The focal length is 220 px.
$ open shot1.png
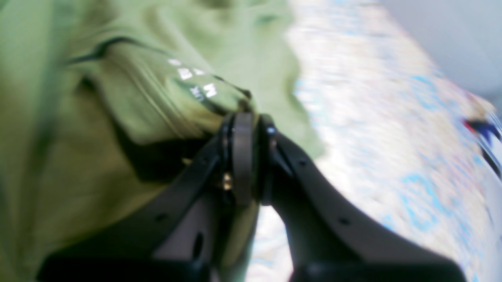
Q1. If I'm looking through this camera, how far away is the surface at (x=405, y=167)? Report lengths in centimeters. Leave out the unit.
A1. 32.9

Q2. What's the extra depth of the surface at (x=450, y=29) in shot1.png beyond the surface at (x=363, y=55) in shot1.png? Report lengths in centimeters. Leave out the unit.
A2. 6.1

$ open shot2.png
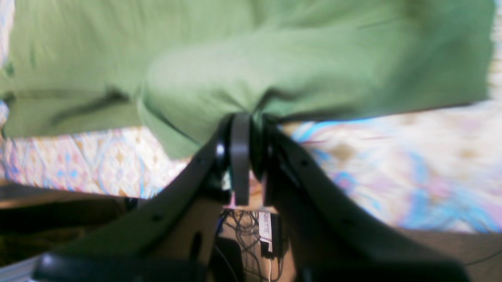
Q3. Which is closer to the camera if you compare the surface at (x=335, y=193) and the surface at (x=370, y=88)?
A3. surface at (x=335, y=193)

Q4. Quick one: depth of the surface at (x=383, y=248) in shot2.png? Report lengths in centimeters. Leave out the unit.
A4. 4.7

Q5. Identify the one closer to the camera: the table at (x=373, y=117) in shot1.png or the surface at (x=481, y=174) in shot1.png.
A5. table at (x=373, y=117) in shot1.png

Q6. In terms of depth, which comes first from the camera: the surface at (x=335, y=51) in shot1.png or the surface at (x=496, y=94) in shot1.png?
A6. surface at (x=335, y=51) in shot1.png

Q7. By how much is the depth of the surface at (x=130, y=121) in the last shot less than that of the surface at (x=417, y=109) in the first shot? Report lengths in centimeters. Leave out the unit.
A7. 17.5

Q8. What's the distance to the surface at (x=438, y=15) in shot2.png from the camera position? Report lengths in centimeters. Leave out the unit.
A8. 10.5

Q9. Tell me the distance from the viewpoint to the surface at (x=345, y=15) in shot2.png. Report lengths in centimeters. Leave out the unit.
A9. 12.4

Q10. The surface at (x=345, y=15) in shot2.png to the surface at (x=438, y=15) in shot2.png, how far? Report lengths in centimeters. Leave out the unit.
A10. 4.4

